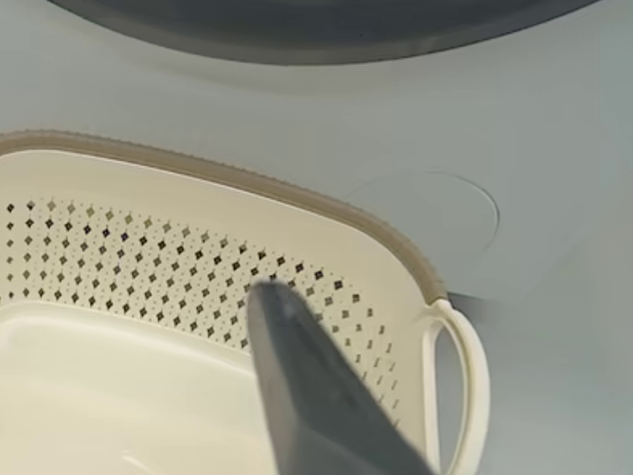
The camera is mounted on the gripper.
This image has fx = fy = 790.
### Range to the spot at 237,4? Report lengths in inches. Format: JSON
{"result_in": 14.5}

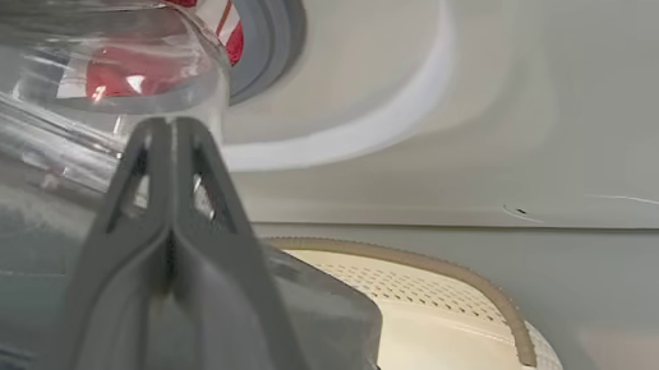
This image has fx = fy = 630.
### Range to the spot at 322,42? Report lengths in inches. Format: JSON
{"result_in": 12.7}

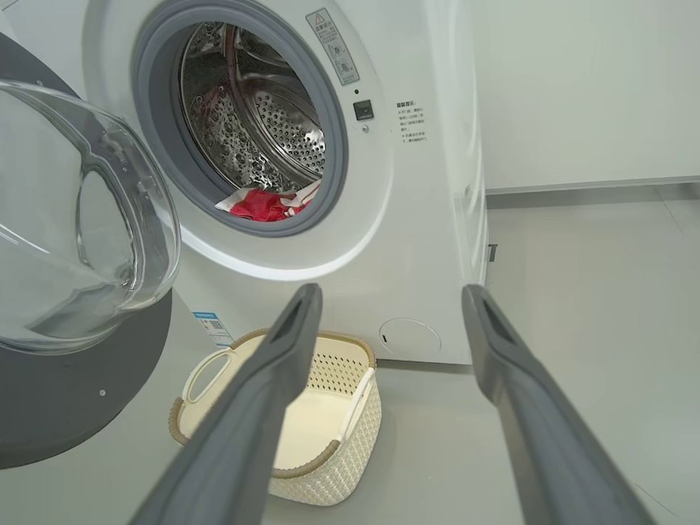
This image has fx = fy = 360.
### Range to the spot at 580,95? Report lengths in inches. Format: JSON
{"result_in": 32.1}

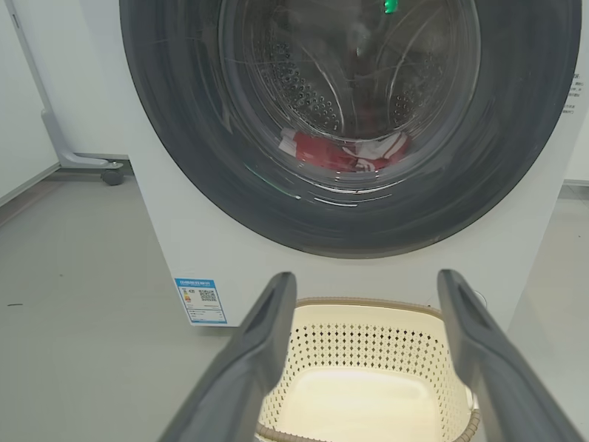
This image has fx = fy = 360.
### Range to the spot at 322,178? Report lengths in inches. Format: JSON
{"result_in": 19.3}

